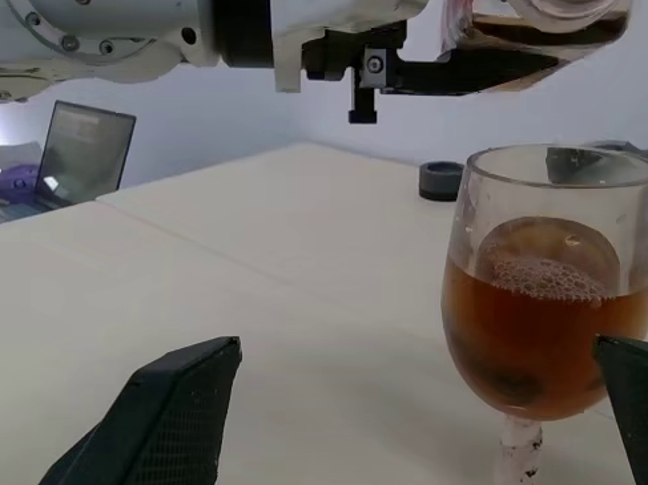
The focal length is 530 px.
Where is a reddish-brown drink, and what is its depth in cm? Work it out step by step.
Pixel: (523, 318)
Edge pixels: (471, 385), (607, 241)
Apparent span = √((607 − 471)² + (385 − 241)²) = 198 px
Physical span ≈ 6.4 cm
Distance = focal length × physical span ÷ apparent span = 530 × 6.4 ÷ 198 = 17.1 cm
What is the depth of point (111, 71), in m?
0.220
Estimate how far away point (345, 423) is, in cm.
30.3
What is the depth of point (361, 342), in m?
0.376
